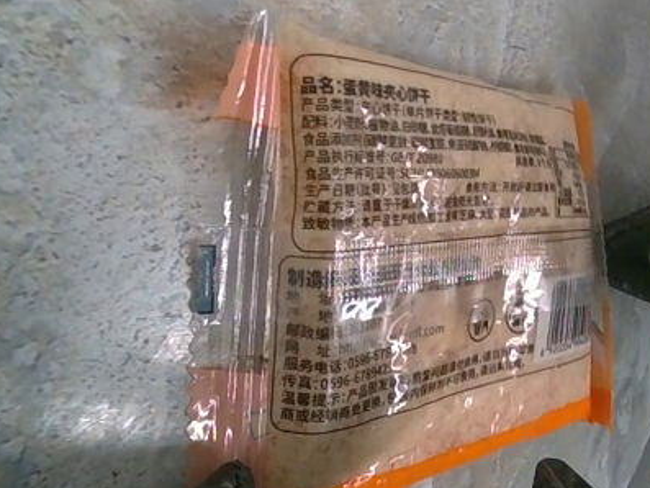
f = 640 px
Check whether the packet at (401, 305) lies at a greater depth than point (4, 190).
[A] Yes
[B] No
A
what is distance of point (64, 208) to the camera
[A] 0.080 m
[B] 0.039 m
A
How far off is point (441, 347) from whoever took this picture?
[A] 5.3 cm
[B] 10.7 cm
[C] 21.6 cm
B
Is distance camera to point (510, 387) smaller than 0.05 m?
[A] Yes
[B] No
B
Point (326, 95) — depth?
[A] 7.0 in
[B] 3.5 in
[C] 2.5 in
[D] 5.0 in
B
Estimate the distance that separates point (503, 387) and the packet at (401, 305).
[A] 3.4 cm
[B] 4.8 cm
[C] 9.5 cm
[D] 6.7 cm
A
